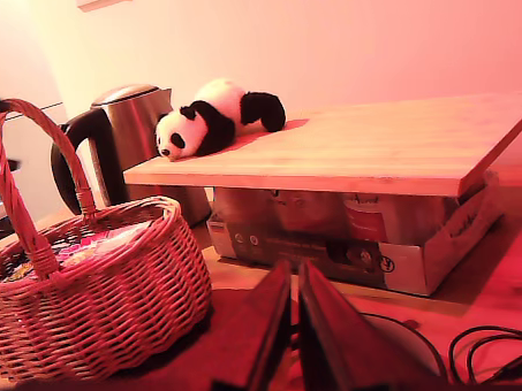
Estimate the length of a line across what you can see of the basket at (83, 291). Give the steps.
Physical size ≈ 21.2 cm
Edges: (6, 247), (211, 289)
Apparent size = sqrt((211 - 6)^2 + (289 - 247)^2) = 209 px
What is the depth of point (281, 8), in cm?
89.1
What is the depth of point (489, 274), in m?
0.522
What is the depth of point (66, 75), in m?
1.216
